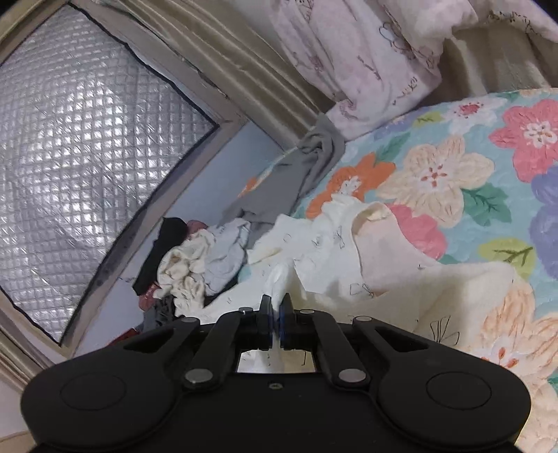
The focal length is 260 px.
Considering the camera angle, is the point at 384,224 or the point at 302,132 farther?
the point at 302,132

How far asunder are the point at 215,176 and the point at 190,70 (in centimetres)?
60.4

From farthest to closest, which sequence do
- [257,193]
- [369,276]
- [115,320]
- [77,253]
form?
[115,320]
[77,253]
[257,193]
[369,276]

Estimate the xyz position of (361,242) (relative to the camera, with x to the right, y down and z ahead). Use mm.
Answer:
(107, 0, 307)

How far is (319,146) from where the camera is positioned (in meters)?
0.56

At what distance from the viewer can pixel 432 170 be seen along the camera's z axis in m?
0.30

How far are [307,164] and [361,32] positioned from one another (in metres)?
0.34

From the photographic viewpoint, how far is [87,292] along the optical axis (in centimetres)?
102.4

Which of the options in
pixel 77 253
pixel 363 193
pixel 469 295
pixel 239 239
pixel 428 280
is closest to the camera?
pixel 469 295

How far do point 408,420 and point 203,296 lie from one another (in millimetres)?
567

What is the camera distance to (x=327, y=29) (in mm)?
427

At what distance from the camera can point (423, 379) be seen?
51 mm

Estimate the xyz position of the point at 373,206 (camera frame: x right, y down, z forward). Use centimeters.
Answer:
(12.5, -4.5, 30.9)

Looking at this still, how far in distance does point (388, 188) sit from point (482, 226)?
16.7 cm

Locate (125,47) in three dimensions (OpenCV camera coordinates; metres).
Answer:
(-0.775, -1.017, 0.895)

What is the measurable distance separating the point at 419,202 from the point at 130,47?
1.48 metres

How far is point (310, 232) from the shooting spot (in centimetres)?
40.0

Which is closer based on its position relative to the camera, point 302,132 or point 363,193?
point 363,193

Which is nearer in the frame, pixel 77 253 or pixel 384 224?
pixel 384 224

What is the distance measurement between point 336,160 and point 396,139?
15.6 cm

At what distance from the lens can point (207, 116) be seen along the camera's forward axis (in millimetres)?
1171

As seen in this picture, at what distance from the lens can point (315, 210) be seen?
1.593 ft

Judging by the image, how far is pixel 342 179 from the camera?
48.1 centimetres
